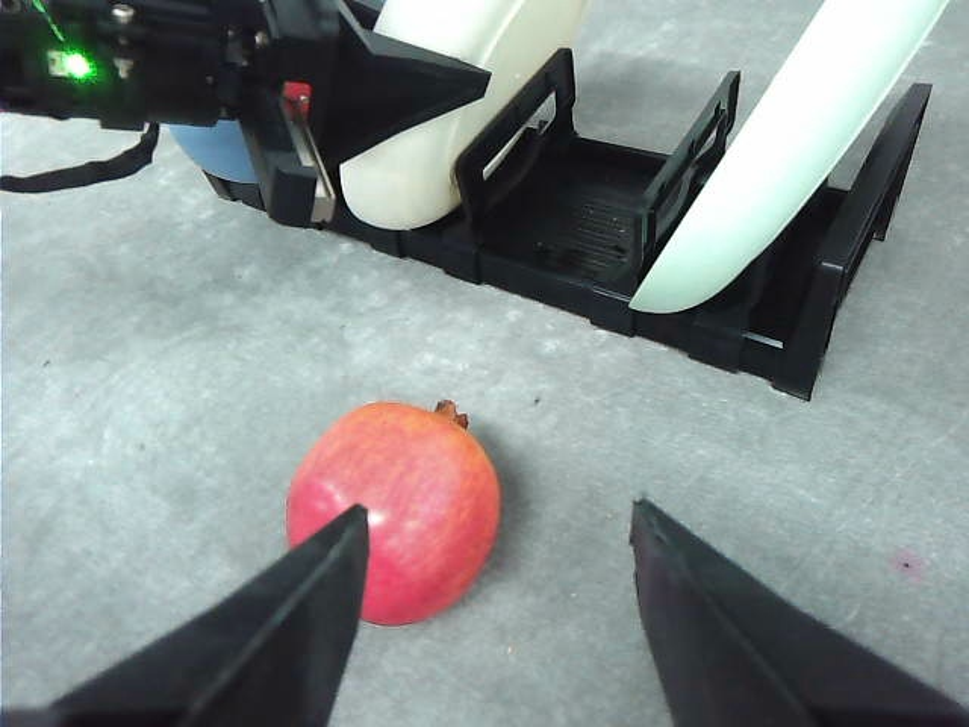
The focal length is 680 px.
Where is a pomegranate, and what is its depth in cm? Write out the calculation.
Location: (409, 462)
Edges: (328, 430), (474, 577)
Size in the image = √((474 − 328)² + (577 − 430)²) = 207 px
Physical size ≈ 7.5 cm
Depth = focal length × physical size / size in the image = 680 × 7.5 / 207 = 24.6 cm
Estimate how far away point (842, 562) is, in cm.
25.2
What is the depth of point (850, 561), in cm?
25.1
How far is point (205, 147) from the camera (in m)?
0.367
